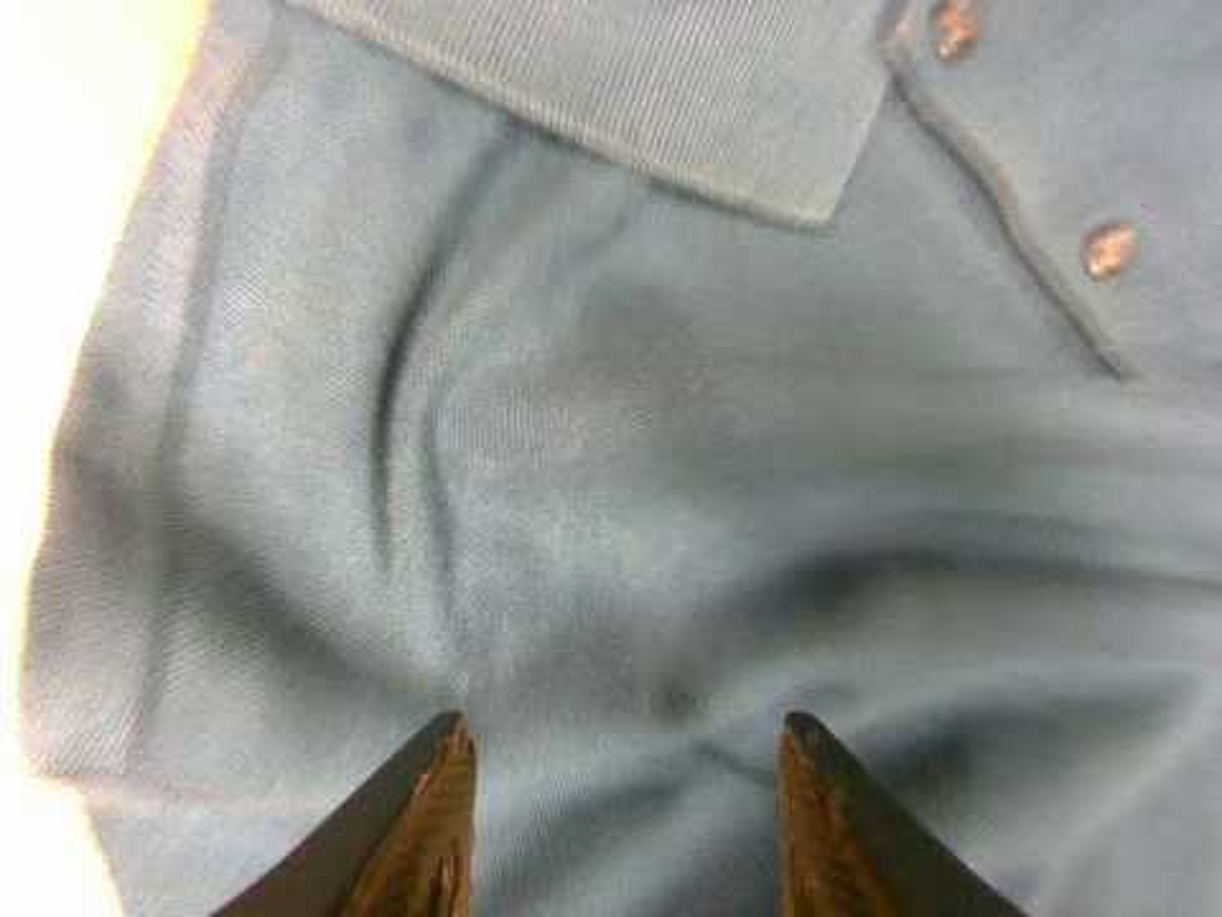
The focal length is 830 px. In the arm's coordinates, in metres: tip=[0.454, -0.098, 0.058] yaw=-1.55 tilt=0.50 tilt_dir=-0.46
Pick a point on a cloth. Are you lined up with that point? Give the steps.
Cloth: at (635, 424)
Going straight down, the gripper lands at: (539, 623)
Error right in the image ≈ 0.019 m
Error up in the image ≈ 0.040 m
Image right, in the arm's axes = (cos(yaw), sin(yaw)) = (cos(-1.55), sin(-1.55)) = (0.021, -1.000)
Image up, in the arm's axes = (-sin(yaw), cos(yaw)) = (1.000, 0.021)
Move = error right * image right + error up * image up = 0.019 * (0.021, -1.000) + 0.040 * (1.000, 0.021) = (0.040, -0.018) m
New position = tip + move = (0.454, -0.098) + (0.040, -0.018) = (0.494, -0.116) m
Distance to move = sqrt(0.040^2 + (-0.018)^2) = 0.044 m
Lined up (within 0.02 m)? 0.044 >= 0.02, so no
